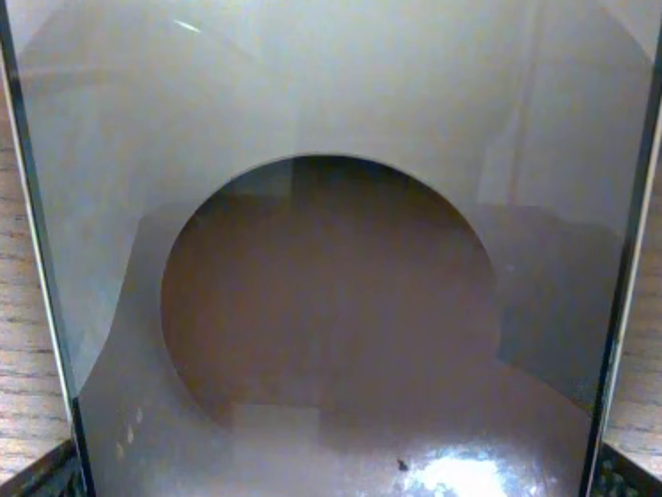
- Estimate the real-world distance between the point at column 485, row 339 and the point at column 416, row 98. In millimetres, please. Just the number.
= 36
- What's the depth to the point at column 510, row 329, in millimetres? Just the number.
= 83
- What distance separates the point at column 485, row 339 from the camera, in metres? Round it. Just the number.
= 0.08
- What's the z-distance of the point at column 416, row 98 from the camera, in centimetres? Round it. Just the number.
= 7
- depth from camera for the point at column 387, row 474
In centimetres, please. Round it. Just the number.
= 9
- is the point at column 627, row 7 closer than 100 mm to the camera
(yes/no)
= Yes.
